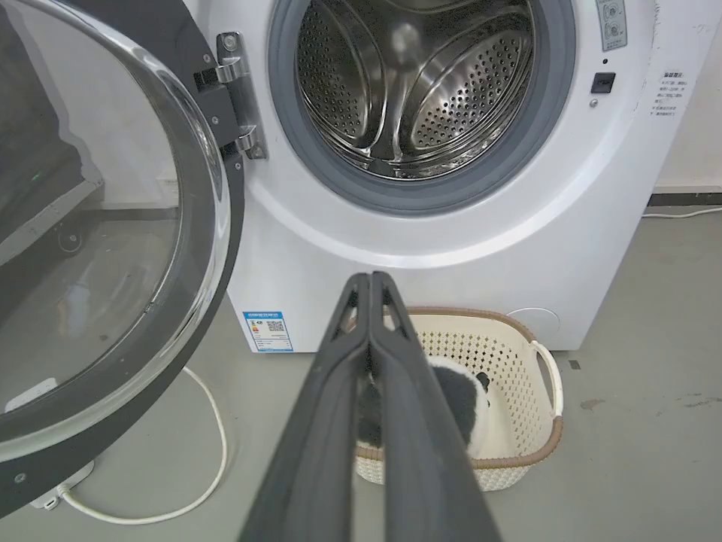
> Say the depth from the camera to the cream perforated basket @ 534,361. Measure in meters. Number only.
0.512
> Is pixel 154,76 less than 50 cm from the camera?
yep
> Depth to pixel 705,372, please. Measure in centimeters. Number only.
61.6
